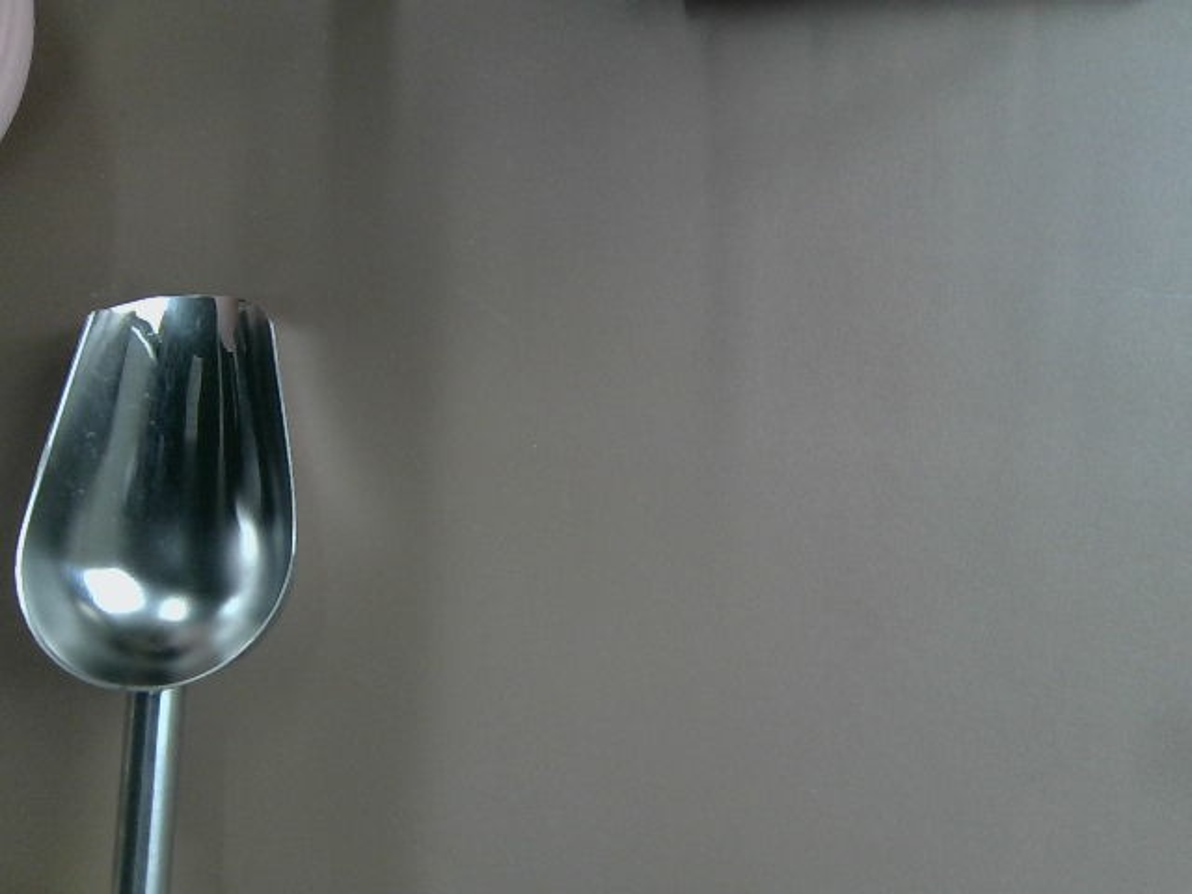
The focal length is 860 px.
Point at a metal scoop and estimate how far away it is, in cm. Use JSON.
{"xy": [155, 554], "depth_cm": 31.6}
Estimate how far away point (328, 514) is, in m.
0.344
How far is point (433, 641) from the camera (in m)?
0.346
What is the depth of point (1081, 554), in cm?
35.0
